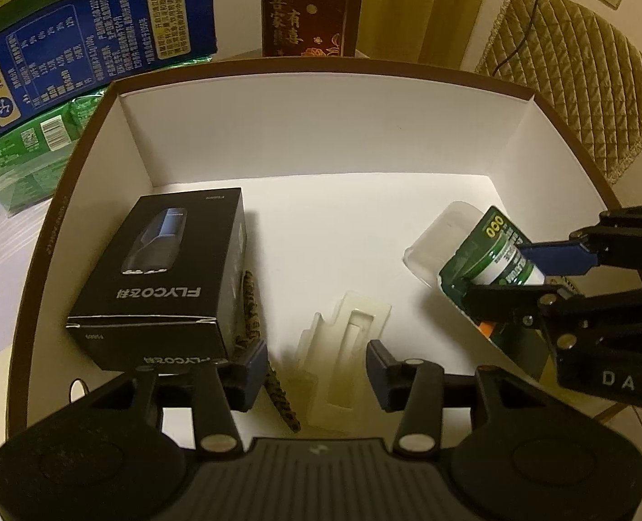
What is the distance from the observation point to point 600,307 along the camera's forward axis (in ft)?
0.290

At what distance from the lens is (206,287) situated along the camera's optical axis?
149 mm

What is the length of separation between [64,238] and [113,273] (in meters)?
0.033

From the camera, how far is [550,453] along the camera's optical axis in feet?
0.155

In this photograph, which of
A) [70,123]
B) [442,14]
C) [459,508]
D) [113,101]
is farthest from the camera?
[442,14]

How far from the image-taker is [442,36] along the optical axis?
0.616 metres

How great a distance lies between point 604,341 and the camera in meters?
0.076

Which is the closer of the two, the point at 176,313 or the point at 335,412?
the point at 176,313

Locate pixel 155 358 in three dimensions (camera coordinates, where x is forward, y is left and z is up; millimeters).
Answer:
(144, 80, -47)

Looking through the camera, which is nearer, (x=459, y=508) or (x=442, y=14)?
(x=459, y=508)

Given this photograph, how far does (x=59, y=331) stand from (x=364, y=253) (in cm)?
21.2

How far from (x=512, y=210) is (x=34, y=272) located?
1.193 ft

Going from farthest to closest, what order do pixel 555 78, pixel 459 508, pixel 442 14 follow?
1. pixel 442 14
2. pixel 555 78
3. pixel 459 508

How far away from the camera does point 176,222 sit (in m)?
0.191

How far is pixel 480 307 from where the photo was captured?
0.487 ft

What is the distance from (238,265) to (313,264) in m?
0.065

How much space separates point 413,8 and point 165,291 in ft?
2.202

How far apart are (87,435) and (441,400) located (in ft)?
0.272

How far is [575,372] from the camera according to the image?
0.085 meters

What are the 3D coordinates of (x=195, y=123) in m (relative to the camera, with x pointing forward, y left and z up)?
(0.226, 0.094, 0.104)

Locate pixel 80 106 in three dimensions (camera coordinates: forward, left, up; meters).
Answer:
(0.208, 0.201, 0.131)

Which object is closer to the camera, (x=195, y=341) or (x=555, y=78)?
(x=195, y=341)

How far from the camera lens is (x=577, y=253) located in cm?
13.0
